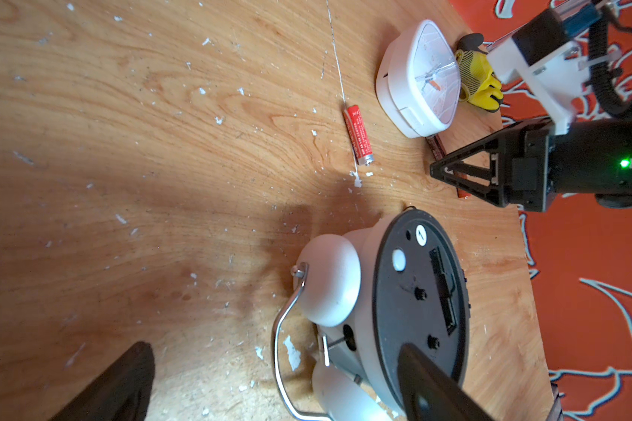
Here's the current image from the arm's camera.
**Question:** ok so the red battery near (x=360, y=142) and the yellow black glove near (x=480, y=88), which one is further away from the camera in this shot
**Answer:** yellow black glove

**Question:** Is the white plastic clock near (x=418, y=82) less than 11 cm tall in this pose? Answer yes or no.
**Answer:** Yes.

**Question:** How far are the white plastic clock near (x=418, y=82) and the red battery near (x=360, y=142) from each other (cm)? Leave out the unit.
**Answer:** 9.9

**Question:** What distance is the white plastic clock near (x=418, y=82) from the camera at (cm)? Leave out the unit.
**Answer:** 25.1

